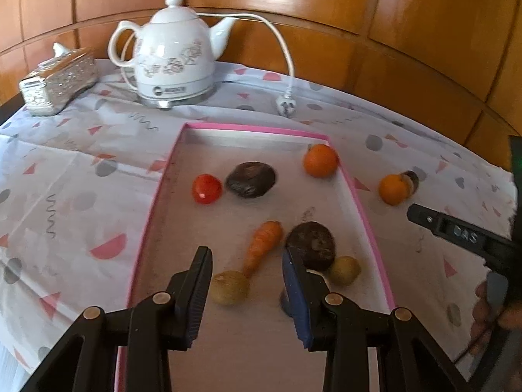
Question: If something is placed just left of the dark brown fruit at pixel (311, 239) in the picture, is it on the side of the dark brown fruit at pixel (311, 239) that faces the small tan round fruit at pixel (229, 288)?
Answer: yes

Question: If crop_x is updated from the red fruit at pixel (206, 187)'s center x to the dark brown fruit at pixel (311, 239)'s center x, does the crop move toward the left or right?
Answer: right

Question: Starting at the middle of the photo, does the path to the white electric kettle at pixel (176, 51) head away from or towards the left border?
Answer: towards

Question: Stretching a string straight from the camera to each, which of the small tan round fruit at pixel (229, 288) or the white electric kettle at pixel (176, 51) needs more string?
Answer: the white electric kettle

